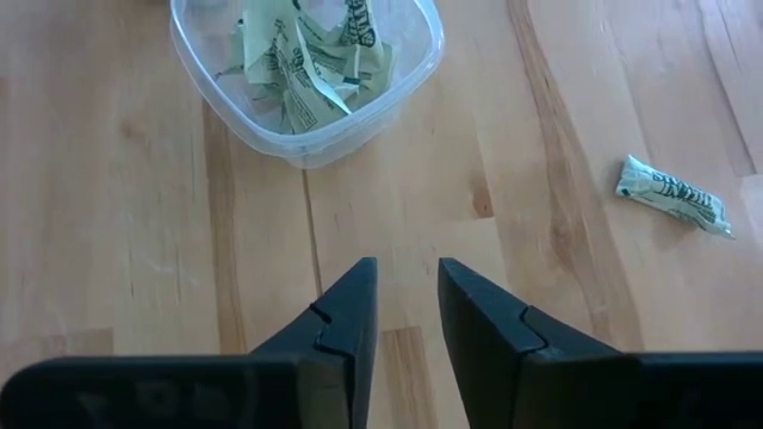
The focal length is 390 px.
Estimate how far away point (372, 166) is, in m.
0.187
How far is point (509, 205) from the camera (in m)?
0.188
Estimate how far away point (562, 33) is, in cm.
20.9
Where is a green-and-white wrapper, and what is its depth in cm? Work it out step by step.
Pixel: (650, 186)
Opposite edges: (621, 174), (725, 216)
Span in pixels = √((725 - 621)² + (216 - 174)²) = 112 px
Physical span ≈ 5.2 cm
Distance = focal length × physical span / span in pixels = 390 × 5.2 / 112 = 18.1 cm
